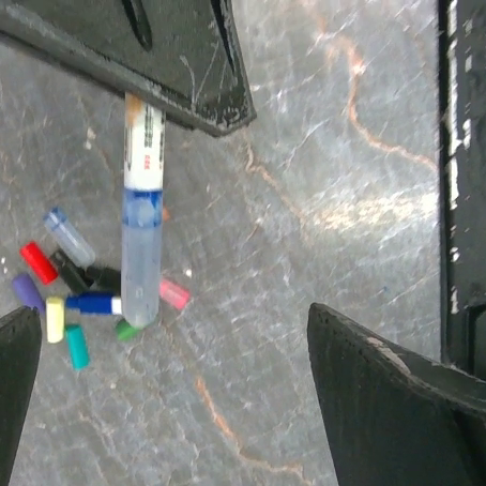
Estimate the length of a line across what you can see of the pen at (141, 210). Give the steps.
Physical size ≈ 1.1 cm
Opposite edges: (122, 210), (161, 210)
Size in the image = 161 − 122 = 39 px
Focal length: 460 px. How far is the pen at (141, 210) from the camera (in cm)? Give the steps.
Distance from the camera = focal length × physical size ÷ size in the image = 460 × 1.1 ÷ 39 = 13.0 cm
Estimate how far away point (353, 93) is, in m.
0.27
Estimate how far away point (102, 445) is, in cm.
36.2
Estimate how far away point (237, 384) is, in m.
0.33
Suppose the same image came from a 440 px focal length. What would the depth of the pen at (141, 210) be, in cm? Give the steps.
Distance from the camera = focal length × physical size ÷ size in the image = 440 × 1.1 ÷ 39 = 12.4 cm
